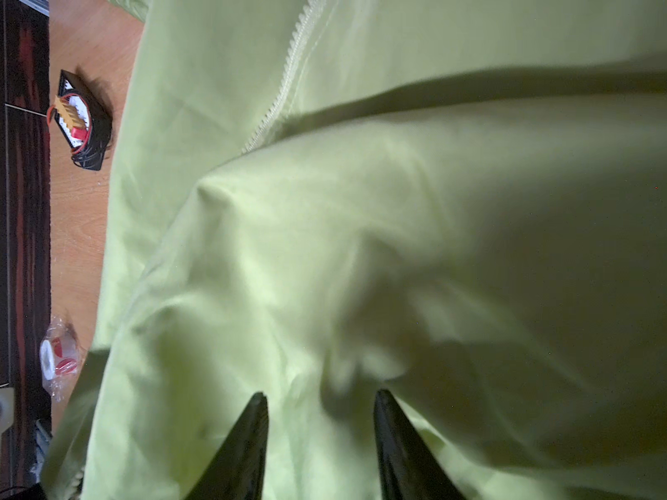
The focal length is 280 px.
range offset point column 129, row 139 behind point column 577, row 53: 5.8 cm
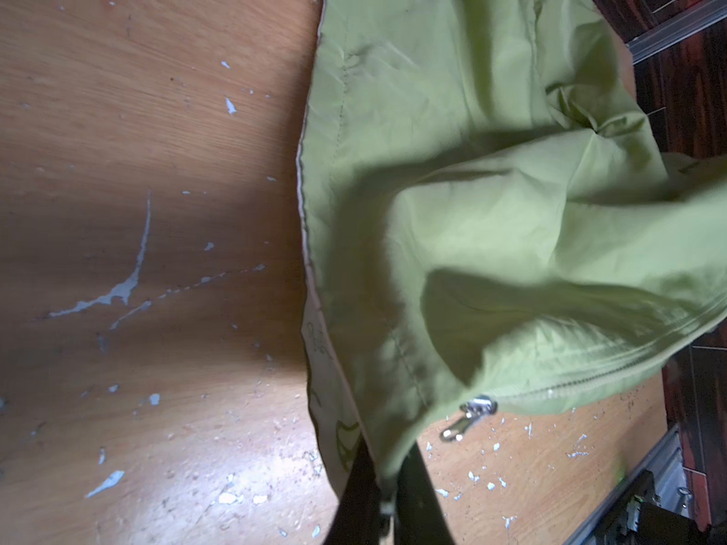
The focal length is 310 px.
range offset point column 109, row 480 behind point column 365, row 474: 5.6 cm
